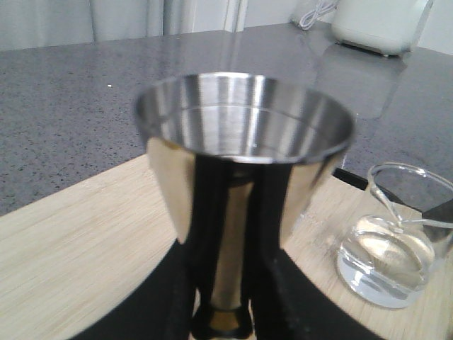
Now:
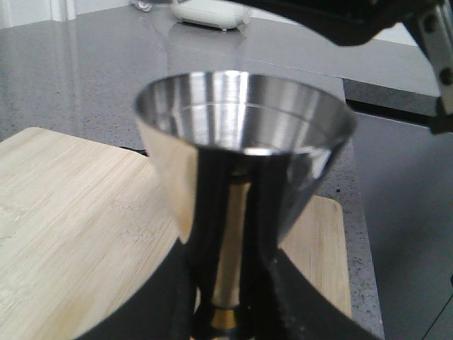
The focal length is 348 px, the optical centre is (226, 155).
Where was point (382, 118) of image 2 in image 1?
out of view
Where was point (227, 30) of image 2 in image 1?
[389, 56]
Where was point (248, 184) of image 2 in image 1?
moved
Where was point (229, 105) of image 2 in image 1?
moved
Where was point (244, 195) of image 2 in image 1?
moved
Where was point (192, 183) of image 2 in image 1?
moved
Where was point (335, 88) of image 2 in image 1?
out of view
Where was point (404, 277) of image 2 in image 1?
out of view
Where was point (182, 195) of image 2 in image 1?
moved
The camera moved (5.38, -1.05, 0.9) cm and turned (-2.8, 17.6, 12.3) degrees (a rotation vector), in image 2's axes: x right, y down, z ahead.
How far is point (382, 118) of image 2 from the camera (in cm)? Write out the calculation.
Same point in image 1: out of view, so can't triangulate
Depth ≈ 66.5 cm
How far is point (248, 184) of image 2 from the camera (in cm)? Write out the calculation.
Same point in image 1: it moved, so can't triangulate
Depth ≈ 6.4 cm
